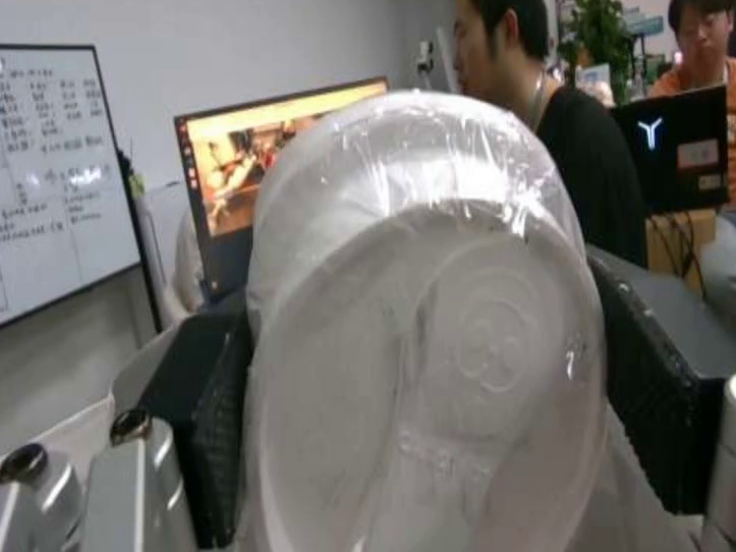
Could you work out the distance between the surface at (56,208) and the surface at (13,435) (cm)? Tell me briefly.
Best guess: 81 cm.
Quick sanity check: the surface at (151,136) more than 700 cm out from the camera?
no
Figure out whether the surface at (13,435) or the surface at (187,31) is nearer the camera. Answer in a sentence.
The surface at (13,435) is nearer the lens.
